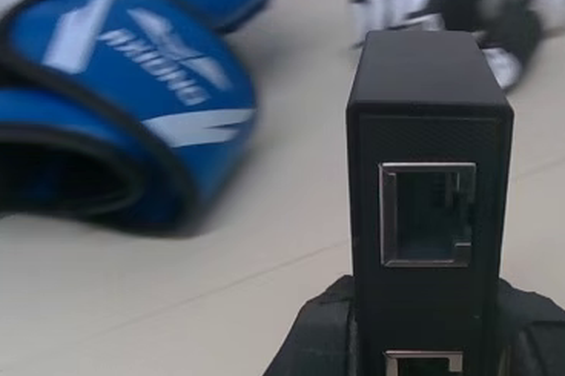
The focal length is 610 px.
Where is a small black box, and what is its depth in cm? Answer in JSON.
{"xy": [430, 115], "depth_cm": 7.2}
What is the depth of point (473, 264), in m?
0.078
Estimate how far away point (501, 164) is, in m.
0.075
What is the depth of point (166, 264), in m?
0.230
